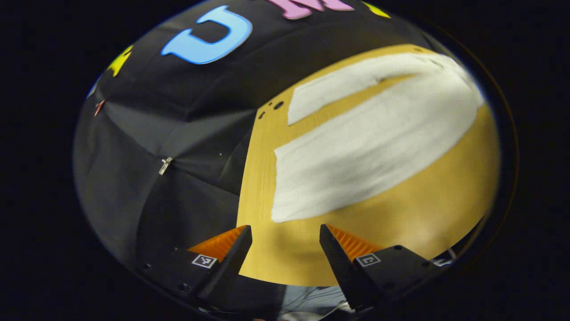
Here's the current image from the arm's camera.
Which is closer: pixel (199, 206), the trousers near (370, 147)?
trousers near (370, 147)
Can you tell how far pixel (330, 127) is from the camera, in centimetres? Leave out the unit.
28.1
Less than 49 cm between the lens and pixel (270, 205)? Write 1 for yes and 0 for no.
1
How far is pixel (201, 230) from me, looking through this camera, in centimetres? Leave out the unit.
54.6
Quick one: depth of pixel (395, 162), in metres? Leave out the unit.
0.157
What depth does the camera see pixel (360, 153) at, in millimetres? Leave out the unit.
203
